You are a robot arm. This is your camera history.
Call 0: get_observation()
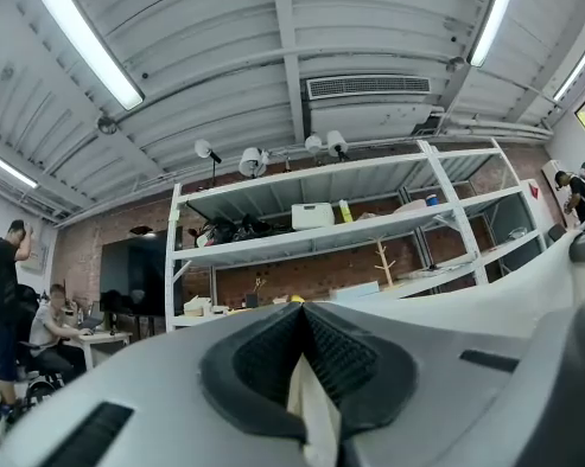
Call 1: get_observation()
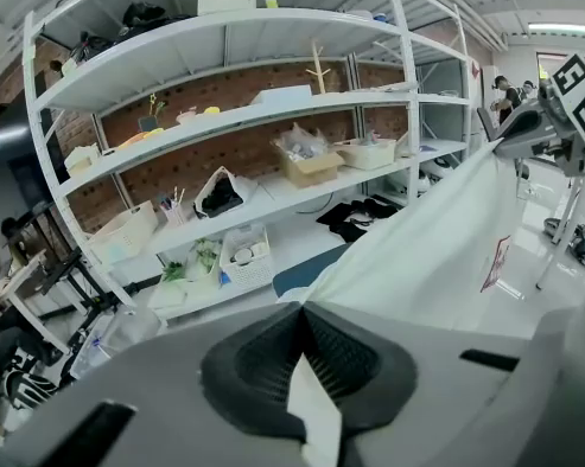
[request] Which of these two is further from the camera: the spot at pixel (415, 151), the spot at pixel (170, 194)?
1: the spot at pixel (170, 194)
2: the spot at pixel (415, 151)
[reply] 1: the spot at pixel (170, 194)
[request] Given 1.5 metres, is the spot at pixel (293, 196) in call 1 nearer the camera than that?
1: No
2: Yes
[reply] 2: Yes
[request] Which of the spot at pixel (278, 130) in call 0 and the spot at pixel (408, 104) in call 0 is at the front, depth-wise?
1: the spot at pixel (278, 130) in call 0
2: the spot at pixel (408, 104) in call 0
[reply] 2: the spot at pixel (408, 104) in call 0
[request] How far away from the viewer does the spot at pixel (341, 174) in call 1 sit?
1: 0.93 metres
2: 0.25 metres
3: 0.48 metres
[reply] 1: 0.93 metres
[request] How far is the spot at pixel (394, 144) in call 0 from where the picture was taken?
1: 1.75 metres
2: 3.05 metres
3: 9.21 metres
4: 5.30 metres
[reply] 1: 1.75 metres
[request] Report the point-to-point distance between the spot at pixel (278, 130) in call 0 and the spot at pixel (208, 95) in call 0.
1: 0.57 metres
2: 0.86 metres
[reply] 2: 0.86 metres
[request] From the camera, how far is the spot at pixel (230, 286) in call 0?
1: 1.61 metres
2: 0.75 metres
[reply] 1: 1.61 metres
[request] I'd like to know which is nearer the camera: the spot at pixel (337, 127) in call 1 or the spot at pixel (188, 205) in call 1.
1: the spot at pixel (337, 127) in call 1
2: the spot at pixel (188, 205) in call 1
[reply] 2: the spot at pixel (188, 205) in call 1
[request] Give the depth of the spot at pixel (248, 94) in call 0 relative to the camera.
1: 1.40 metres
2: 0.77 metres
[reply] 1: 1.40 metres
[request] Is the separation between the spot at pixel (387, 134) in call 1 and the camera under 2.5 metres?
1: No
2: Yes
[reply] 2: Yes
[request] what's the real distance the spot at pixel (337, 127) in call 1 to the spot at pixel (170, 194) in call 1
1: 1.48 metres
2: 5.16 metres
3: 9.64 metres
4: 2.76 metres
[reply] 1: 1.48 metres
